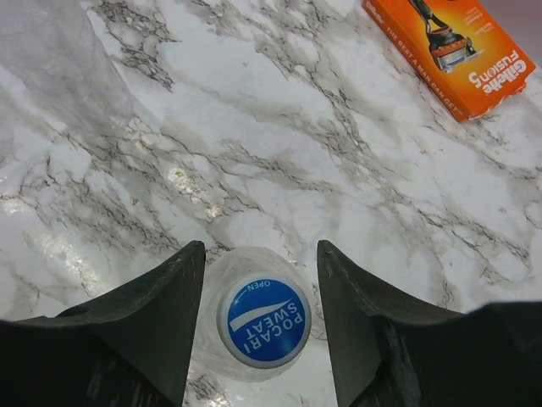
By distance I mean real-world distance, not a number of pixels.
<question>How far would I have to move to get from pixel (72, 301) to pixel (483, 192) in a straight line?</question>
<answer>42.1 cm</answer>
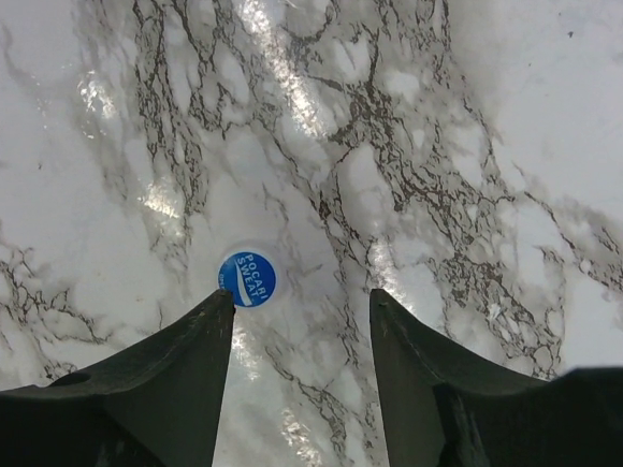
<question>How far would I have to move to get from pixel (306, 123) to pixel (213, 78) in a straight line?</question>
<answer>4.4 cm</answer>
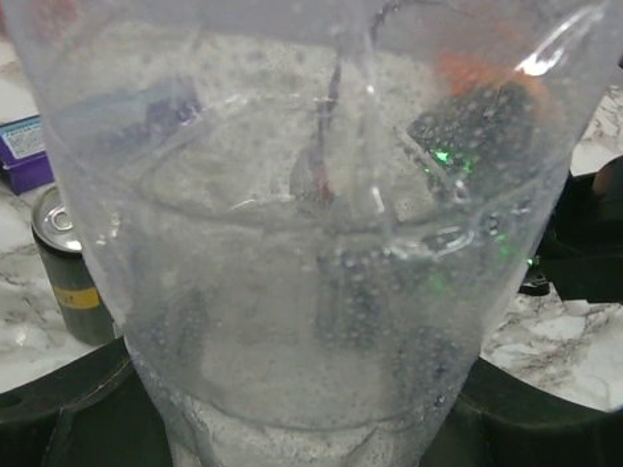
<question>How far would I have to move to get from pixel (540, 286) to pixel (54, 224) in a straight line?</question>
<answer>29.3 cm</answer>
